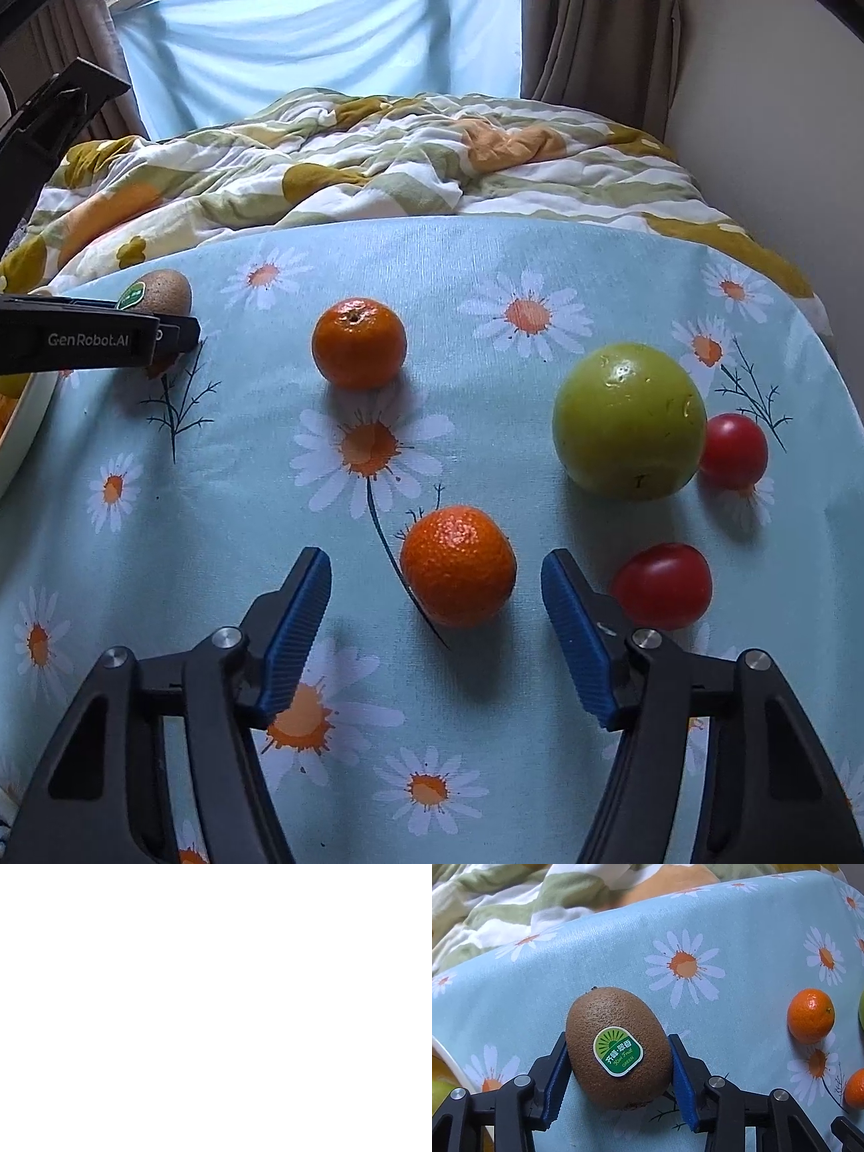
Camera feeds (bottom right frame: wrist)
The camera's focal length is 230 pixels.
1. Which has the larger distance to the camera, the brown kiwi located at (618, 1050) or the daisy-print tablecloth located at (750, 932)?
a) the daisy-print tablecloth b) the brown kiwi
a) the daisy-print tablecloth
2. How about the brown kiwi located at (618, 1050), does it exceed 8 centimeters across?
a) No b) Yes
a) No
